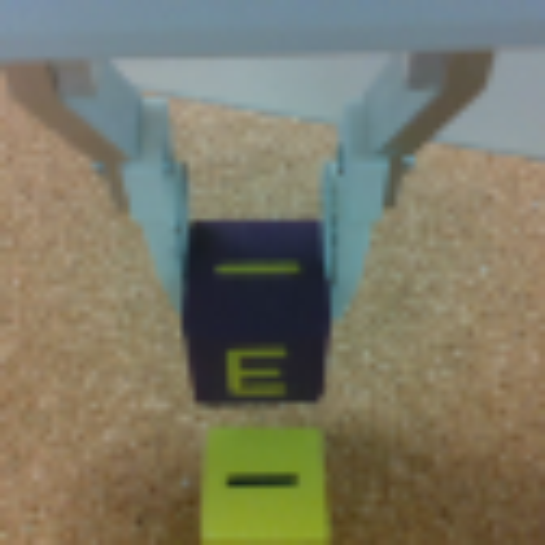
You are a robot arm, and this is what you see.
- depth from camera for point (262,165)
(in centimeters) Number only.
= 34.5
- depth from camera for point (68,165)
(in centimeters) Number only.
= 34.5
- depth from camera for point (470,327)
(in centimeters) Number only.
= 27.7
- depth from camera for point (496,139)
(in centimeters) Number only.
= 35.3
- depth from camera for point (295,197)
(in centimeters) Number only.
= 33.0
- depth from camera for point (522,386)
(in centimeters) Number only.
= 25.8
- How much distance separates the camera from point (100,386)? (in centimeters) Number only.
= 25.7
